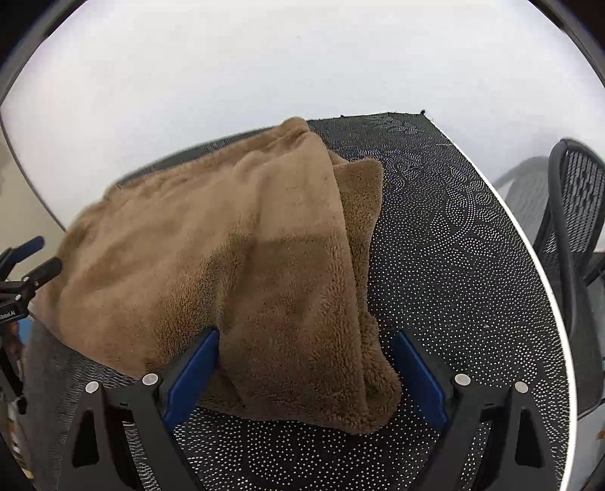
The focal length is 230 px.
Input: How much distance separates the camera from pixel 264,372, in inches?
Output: around 3.8 in
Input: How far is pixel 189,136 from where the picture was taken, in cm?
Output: around 41.8 cm
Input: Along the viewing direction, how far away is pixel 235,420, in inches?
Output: around 3.9 in
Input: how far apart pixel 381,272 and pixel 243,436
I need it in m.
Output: around 0.125 m
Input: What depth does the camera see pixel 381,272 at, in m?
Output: around 0.142 m
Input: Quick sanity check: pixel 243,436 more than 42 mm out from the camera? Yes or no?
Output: yes
